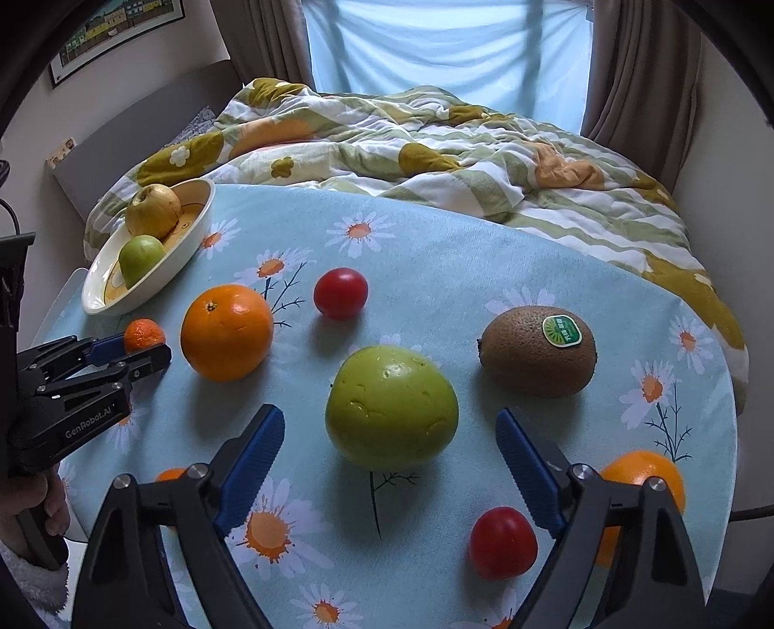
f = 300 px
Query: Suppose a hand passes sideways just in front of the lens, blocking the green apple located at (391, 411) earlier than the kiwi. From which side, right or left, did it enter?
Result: left
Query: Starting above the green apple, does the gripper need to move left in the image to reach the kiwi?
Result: no
